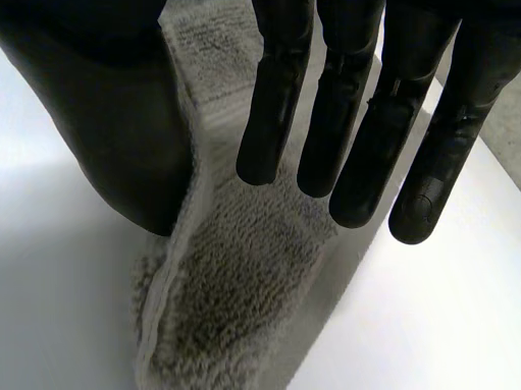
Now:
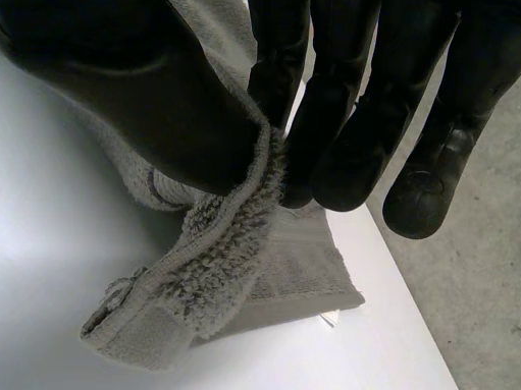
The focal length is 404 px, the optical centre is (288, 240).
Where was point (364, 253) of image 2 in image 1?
[489, 179]
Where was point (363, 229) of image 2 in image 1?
[482, 155]
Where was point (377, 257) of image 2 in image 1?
[502, 183]
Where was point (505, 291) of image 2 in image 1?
out of view
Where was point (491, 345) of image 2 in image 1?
out of view
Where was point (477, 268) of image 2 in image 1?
out of view
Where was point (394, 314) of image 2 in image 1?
out of view
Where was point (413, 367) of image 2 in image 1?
out of view
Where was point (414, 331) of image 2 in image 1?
out of view
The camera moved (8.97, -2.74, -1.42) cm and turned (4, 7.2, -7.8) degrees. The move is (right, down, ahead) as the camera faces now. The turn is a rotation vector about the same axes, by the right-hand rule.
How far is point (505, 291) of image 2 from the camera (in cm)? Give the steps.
Same point in image 1: out of view, so can't triangulate
Depth by eye ≈ 52.5 cm
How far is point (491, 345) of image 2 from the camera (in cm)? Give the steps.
Same point in image 1: out of view, so can't triangulate
Depth by eye ≈ 53.7 cm
